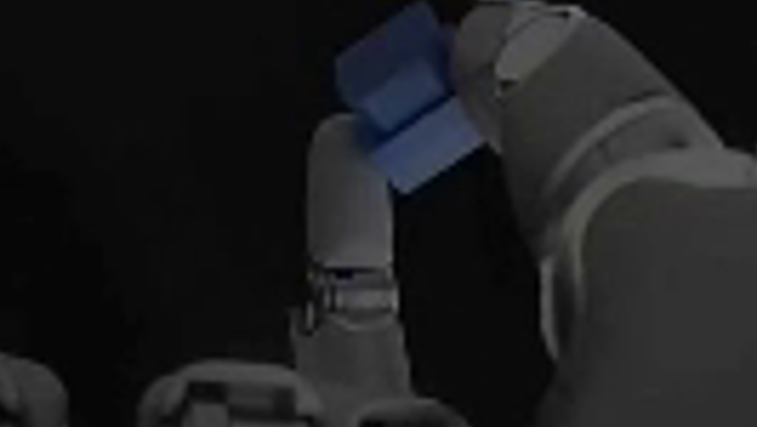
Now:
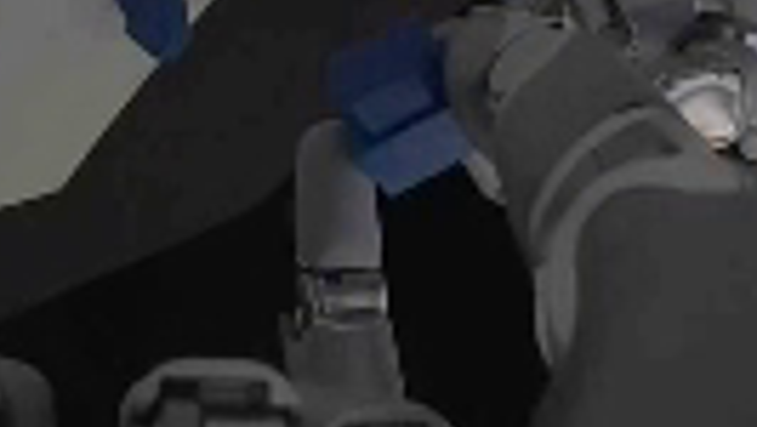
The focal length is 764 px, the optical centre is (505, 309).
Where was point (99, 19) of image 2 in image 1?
out of view
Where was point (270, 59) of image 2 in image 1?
out of view
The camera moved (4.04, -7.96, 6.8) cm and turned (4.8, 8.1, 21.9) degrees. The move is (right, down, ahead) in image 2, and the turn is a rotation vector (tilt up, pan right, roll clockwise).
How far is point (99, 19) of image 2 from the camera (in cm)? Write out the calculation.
Same point in image 1: out of view, so can't triangulate
Estimated depth ≈ 22.2 cm
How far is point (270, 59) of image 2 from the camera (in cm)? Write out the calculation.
Same point in image 1: out of view, so can't triangulate
Estimated depth ≈ 40.0 cm
